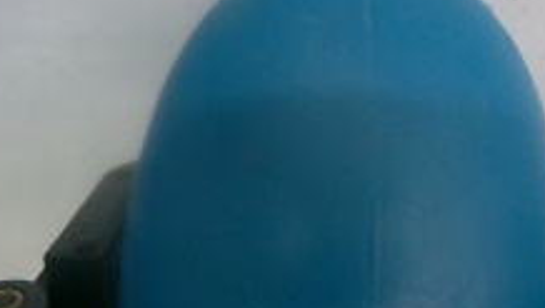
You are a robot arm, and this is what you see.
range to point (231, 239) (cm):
6.8
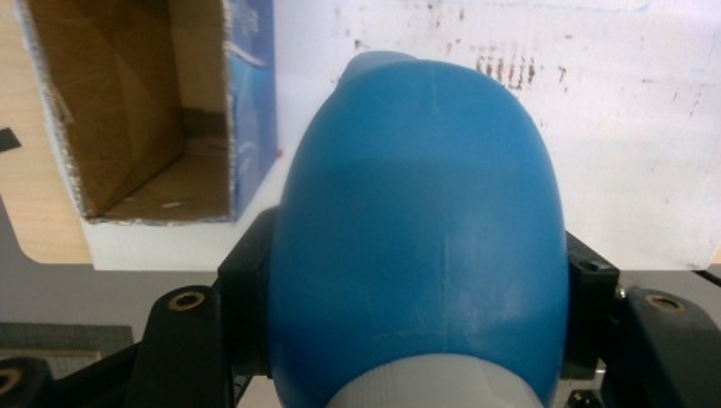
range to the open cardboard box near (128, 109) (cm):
27.2
